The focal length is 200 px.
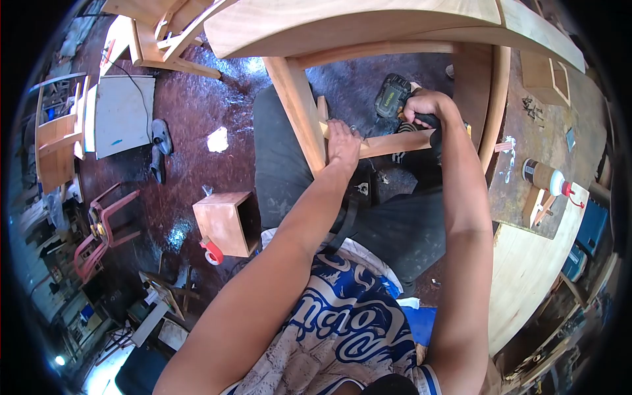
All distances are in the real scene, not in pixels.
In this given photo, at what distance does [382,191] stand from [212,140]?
989 millimetres

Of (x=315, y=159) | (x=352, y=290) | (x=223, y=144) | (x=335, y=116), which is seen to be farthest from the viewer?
(x=223, y=144)

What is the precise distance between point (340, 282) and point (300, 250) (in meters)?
0.10

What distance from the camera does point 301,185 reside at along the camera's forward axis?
43.4cm

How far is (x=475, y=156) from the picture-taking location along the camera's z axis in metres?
0.25

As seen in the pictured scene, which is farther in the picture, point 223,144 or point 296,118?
point 223,144

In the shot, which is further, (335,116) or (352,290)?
(335,116)

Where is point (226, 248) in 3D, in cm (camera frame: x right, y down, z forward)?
(-51.6, 23.1, 104.3)

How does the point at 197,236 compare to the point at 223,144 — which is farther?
the point at 197,236

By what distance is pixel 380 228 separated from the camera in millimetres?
437

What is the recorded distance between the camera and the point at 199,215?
38.64 inches

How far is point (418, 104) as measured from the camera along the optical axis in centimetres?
31.8

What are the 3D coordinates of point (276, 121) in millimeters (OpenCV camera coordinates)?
(-92, -189, 414)

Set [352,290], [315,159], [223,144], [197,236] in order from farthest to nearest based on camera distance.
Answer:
[197,236] → [223,144] → [315,159] → [352,290]

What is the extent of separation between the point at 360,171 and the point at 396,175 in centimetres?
18.7

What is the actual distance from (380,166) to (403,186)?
161 millimetres

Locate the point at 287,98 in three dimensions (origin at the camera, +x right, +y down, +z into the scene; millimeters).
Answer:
(-50, -175, 290)

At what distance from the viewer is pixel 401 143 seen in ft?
1.75

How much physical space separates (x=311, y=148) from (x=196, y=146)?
102.4 centimetres

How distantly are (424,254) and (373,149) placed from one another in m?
0.32

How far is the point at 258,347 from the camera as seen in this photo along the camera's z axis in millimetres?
156

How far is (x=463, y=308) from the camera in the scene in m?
0.18

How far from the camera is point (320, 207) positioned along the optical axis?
1.005ft
